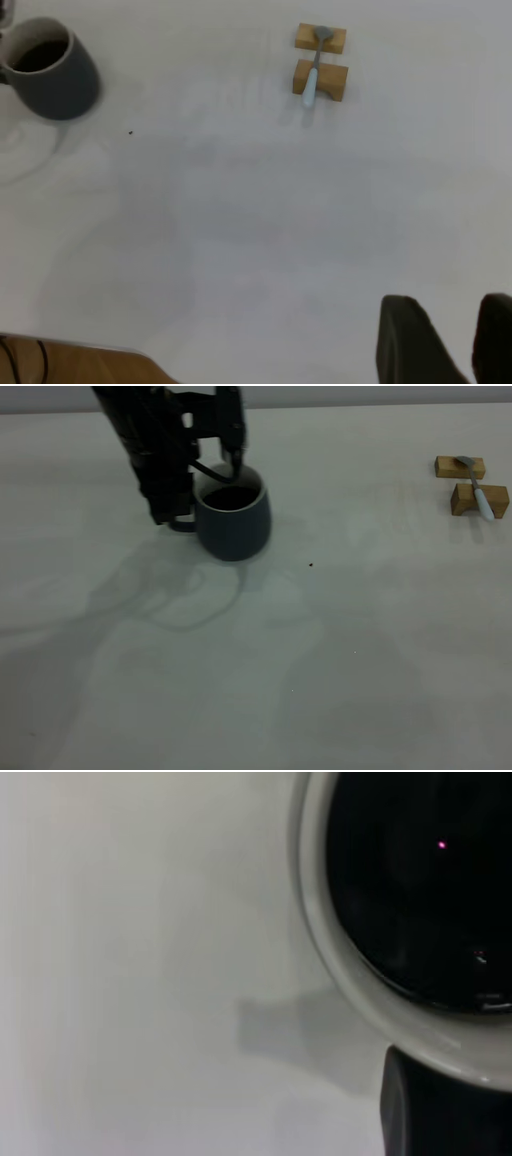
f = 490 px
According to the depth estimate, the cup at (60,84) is 52 cm from the camera.
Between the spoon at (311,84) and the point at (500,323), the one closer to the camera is the point at (500,323).
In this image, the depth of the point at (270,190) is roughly 52 cm.
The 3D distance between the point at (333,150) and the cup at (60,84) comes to 30 cm.
